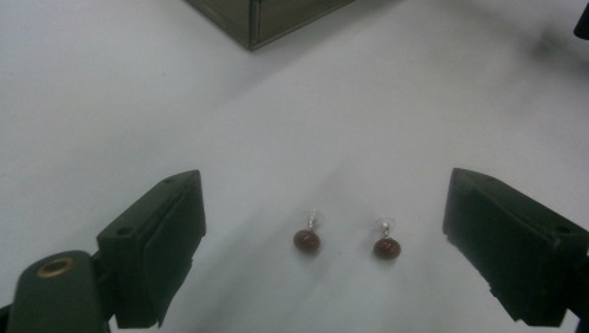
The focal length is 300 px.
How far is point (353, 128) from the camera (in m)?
0.17
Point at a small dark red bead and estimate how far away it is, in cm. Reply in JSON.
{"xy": [307, 242], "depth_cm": 12.7}
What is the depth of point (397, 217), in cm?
14.6
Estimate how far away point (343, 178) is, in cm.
15.3
